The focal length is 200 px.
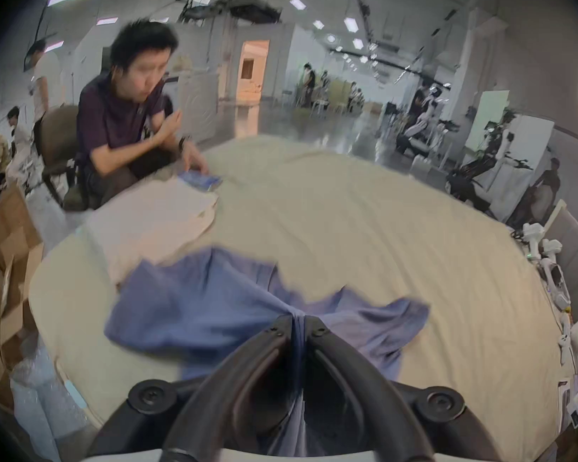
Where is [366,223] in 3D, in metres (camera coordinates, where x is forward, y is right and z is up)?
(0.510, 0.208, 0.019)

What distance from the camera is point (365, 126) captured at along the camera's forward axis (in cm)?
487.7

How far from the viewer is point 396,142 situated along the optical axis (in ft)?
10.752

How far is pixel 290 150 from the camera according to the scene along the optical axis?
86.6 centimetres

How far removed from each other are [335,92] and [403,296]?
691.8cm

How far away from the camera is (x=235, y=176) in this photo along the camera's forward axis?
609 mm

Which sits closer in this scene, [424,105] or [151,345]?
[151,345]

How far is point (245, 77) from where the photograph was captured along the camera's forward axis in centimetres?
555.1

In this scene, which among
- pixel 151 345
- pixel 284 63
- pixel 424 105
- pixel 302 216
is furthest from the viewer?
pixel 284 63

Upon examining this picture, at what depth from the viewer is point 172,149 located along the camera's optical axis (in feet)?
2.100

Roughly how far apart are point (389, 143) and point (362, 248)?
4415mm

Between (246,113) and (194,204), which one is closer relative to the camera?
(194,204)

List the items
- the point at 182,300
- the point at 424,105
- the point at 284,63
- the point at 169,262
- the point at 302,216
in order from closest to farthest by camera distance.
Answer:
1. the point at 182,300
2. the point at 169,262
3. the point at 302,216
4. the point at 424,105
5. the point at 284,63

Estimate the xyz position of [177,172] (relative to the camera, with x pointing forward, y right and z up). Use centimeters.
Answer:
(59.1, -37.7, 19.6)

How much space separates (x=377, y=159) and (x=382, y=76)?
426.1 cm

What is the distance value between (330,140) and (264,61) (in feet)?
15.218

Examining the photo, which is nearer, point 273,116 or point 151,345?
point 151,345

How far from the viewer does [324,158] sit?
85.3cm

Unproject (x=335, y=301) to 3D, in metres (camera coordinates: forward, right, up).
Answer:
(0.321, 0.078, -0.121)

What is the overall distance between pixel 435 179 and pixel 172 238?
139.78 inches

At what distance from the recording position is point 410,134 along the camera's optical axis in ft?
10.114

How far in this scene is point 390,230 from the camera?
507mm

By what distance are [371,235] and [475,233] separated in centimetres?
59.1
